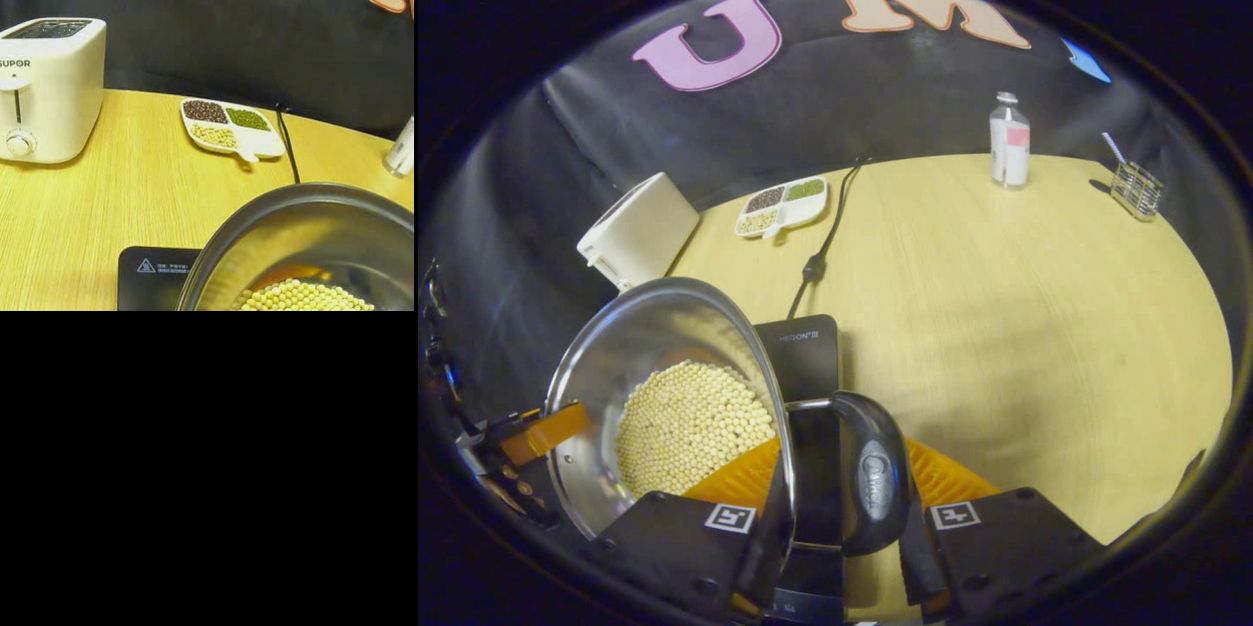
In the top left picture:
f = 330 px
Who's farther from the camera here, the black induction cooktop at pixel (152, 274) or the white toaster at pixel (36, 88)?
white toaster
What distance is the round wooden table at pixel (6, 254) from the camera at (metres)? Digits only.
0.241
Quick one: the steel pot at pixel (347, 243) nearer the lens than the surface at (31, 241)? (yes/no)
Yes.
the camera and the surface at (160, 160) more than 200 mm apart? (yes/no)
Yes.
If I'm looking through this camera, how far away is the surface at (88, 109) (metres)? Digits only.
0.383
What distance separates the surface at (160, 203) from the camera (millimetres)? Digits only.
353
